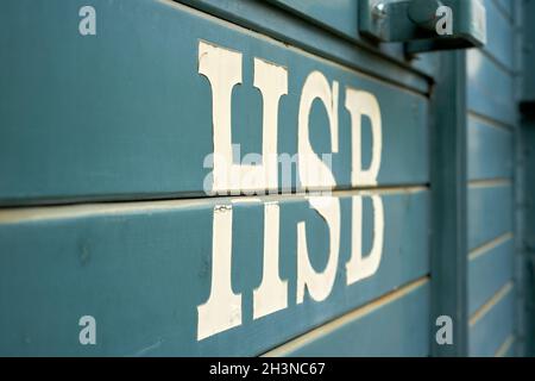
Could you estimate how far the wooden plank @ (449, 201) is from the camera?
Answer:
58.3 inches
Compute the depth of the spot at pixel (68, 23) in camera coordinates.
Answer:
33.2 inches
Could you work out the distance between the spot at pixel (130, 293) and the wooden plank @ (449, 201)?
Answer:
27.4 inches
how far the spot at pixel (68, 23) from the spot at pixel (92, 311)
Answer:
9.1 inches
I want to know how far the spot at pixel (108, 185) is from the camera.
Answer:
34.4 inches
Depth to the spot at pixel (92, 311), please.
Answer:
34.1 inches
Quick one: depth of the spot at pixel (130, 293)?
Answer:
35.2 inches
